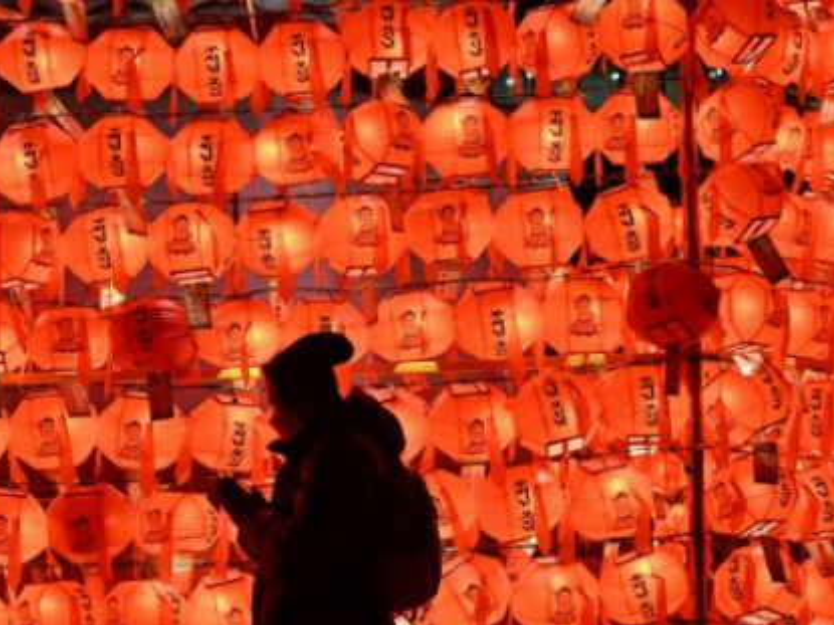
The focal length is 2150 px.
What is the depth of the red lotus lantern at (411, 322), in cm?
885.9
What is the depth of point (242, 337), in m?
8.891
